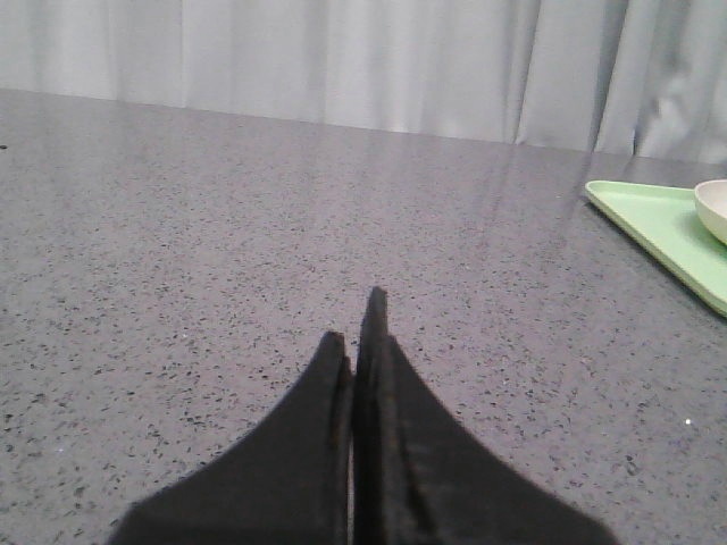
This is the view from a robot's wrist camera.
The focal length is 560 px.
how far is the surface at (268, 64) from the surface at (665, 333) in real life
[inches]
They're about 22.1 in apart.
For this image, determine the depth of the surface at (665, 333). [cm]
31.9 cm, roughly.
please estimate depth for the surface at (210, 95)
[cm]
Around 72.1 cm.
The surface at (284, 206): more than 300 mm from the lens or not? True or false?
True
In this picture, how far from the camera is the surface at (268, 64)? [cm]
Roughly 70.8 cm.
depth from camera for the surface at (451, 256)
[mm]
Roughly 388 mm.
